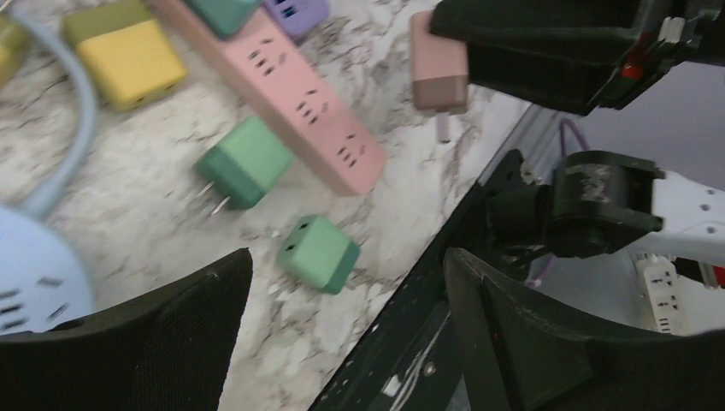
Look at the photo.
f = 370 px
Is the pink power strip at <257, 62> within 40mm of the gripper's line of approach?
no

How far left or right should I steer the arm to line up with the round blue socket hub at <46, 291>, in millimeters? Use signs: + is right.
-132

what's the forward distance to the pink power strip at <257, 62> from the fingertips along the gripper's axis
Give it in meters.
0.137

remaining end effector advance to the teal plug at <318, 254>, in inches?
2.2

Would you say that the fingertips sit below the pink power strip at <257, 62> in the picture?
yes

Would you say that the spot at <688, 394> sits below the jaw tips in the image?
yes

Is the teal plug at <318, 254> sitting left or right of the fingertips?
left

